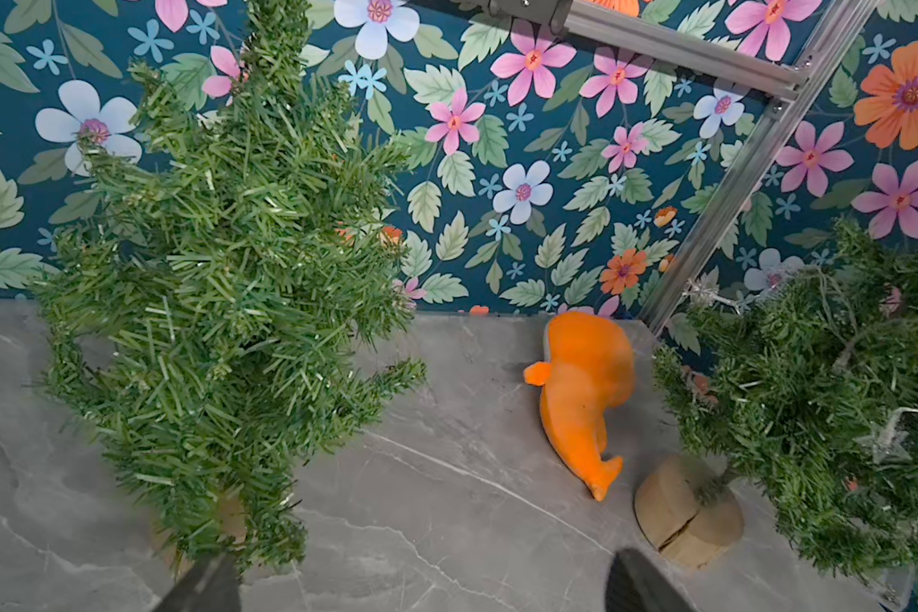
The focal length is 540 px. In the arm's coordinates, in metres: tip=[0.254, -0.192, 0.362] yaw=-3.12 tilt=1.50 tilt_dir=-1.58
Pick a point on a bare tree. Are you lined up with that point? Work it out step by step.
Bare tree: at (230, 285)
Where the gripper would land if lowered vertically: below the image
Error right in the image ≈ -0.075 m
Error up in the image ≈ 0.154 m
Image right, in the arm's axes = (cos(yaw), sin(yaw)) = (cos(-3.12), sin(-3.12)) = (-1.000, -0.022)
Image up, in the arm's axes = (-sin(yaw), cos(yaw)) = (0.022, -1.000)
Move = error right × image right + error up × image up = -0.075 × (-1.000, -0.022) + 0.154 × (0.022, -1.000) = (0.078, -0.152) m
Target = tip + move = (0.254, -0.192) + (0.078, -0.152) = (0.332, -0.344) m
Length of the move = √(0.078² + (-0.152)²) = 0.171 m
Lined up (within 0.02 m)? 0.171 ≥ 0.02, so no
